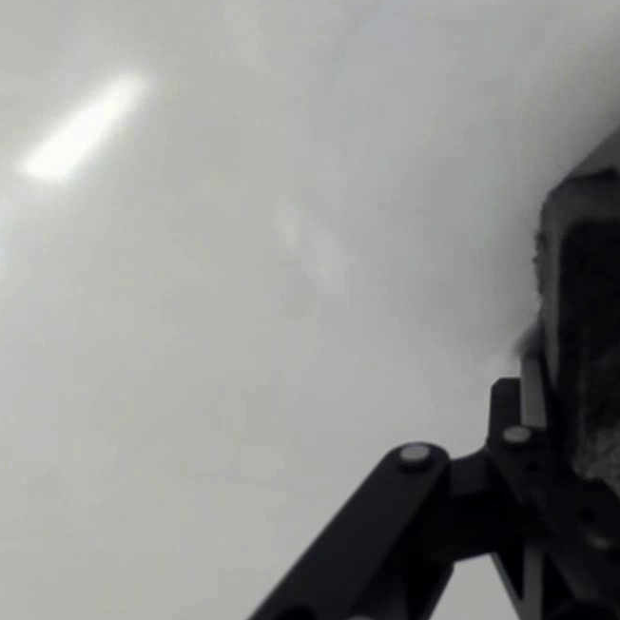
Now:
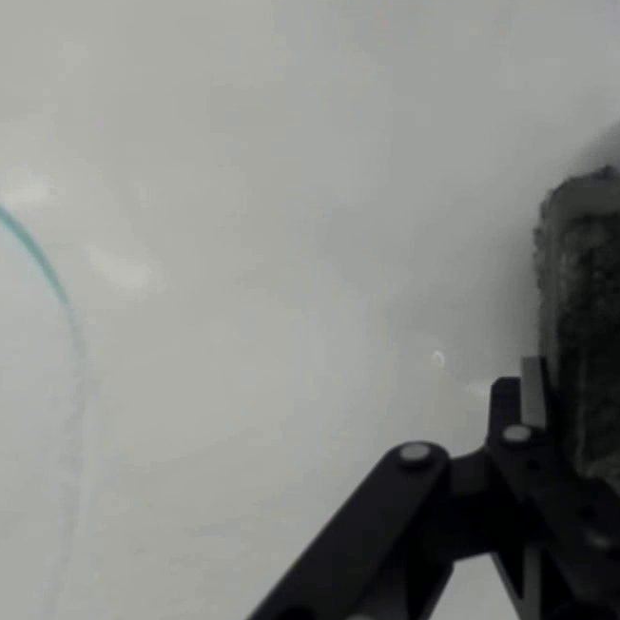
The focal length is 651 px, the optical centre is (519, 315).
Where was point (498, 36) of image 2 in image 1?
out of view
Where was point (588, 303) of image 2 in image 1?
moved
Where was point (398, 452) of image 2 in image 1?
on the gripper
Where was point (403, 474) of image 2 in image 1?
on the gripper
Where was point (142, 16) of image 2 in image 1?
out of view
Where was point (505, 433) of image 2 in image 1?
on the gripper
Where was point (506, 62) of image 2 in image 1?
out of view
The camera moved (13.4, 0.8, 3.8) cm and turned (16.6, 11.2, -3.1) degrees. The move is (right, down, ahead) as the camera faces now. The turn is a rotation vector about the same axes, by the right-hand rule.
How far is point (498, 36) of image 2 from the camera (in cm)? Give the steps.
In image 1: out of view, so can't triangulate
Estimated depth ≈ 13.4 cm
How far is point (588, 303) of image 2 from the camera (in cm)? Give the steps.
In image 1: it moved, so can't triangulate
Estimated depth ≈ 12.4 cm
